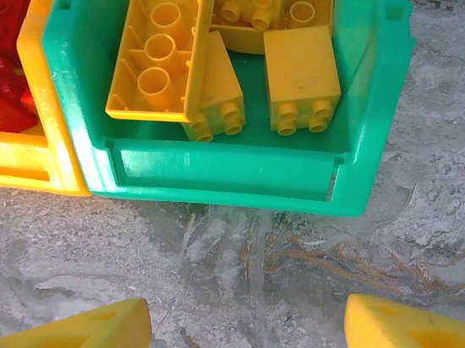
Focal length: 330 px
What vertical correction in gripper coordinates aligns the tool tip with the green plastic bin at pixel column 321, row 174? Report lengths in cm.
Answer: Shift 2.1 centimeters up.
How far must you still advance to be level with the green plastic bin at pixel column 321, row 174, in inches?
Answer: That'd be 2.0 inches.
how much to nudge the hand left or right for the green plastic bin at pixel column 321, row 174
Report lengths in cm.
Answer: I'd say 3.0 centimeters right.
